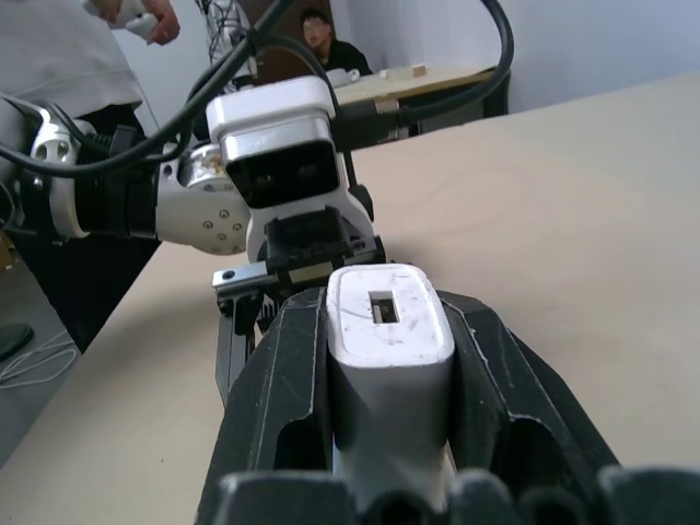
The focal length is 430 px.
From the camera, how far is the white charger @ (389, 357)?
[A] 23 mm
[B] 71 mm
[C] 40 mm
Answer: [B] 71 mm
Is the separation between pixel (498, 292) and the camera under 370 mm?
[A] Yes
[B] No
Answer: [A] Yes
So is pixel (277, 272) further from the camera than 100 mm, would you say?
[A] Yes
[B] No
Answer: [A] Yes
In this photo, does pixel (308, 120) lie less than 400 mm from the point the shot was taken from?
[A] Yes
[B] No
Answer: [A] Yes
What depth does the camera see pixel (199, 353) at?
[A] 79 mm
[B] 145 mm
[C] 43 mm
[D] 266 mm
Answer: [D] 266 mm
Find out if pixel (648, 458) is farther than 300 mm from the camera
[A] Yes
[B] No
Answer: [B] No
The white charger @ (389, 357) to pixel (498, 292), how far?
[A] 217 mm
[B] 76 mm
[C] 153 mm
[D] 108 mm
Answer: [A] 217 mm
